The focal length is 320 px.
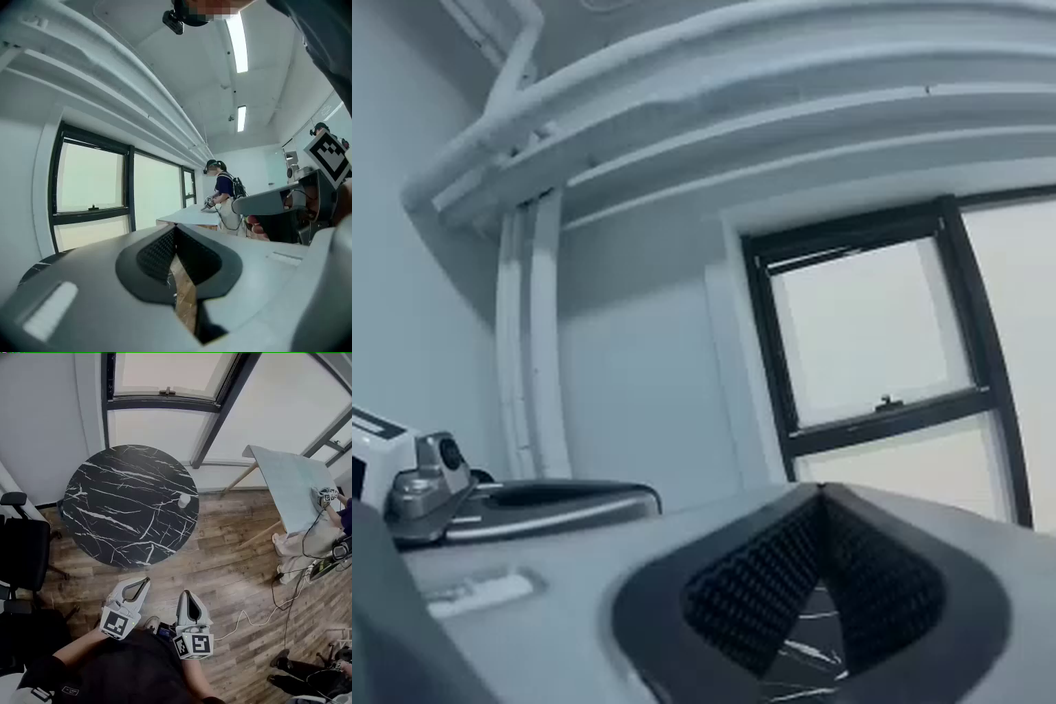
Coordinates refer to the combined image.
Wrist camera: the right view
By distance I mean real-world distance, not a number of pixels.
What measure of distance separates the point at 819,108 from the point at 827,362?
0.995 metres

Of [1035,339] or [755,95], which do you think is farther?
[1035,339]

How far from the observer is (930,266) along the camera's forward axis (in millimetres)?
1128

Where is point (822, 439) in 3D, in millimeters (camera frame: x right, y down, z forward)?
(448, 359, 1211)

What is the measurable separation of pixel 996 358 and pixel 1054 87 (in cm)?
118.8

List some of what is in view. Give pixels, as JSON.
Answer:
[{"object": "marble table", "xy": [789, 668]}]

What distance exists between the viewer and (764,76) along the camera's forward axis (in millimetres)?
765

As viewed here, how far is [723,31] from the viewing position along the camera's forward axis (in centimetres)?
62.0

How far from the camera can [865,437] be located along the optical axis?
1149 millimetres

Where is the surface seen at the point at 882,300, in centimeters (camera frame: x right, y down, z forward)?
(73.6, -21.3, 120.3)

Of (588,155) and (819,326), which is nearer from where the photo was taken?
(588,155)

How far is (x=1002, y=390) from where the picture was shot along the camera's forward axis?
904 mm

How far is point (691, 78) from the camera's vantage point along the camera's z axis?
2.583 feet

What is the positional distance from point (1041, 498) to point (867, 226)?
1480mm

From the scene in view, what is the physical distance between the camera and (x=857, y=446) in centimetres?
119.7

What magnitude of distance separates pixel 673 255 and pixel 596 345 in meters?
0.451

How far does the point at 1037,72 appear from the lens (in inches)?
18.12
